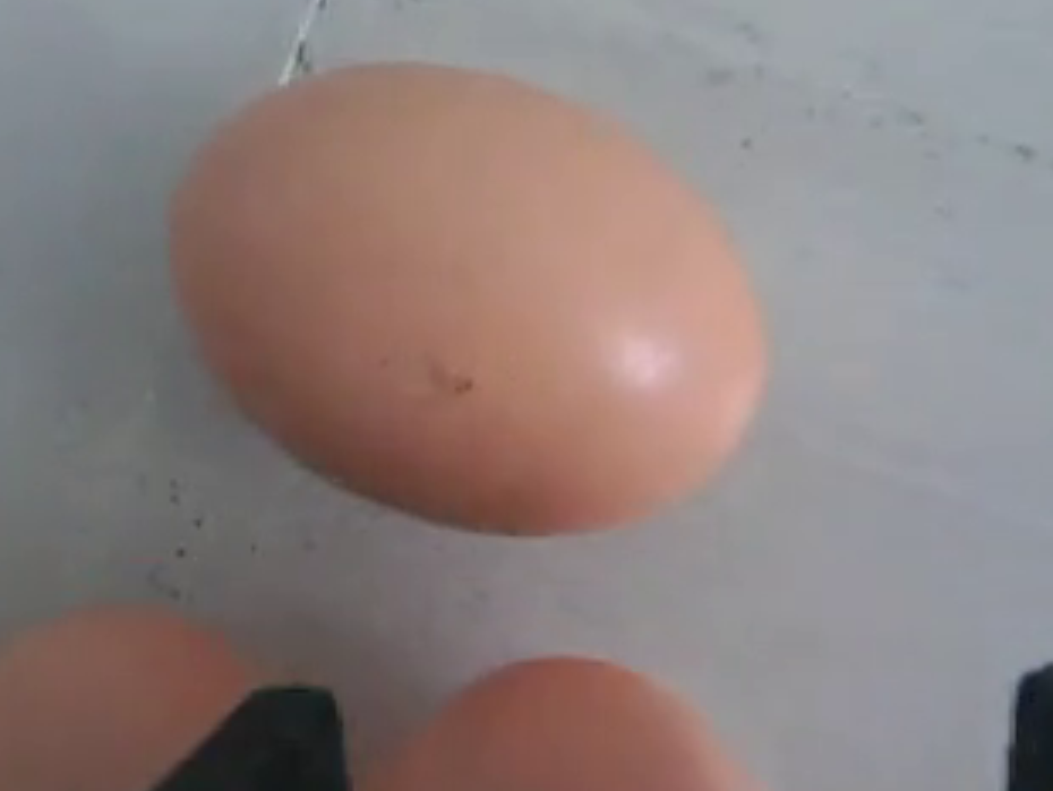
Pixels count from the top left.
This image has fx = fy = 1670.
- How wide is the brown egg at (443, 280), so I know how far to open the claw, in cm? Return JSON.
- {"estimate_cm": 5.8}
